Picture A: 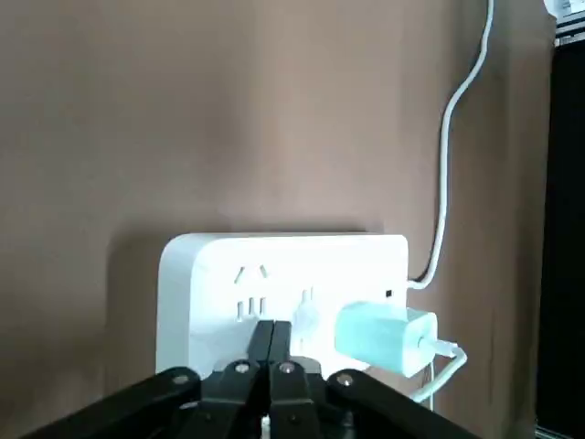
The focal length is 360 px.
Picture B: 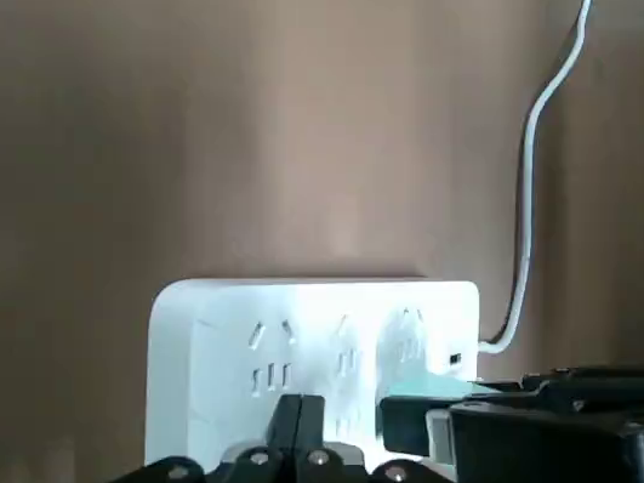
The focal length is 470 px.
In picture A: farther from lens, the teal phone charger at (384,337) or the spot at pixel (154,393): teal phone charger at (384,337)
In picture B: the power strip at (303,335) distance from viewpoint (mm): 163
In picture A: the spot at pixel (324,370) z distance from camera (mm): 194
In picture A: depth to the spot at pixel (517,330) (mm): 759
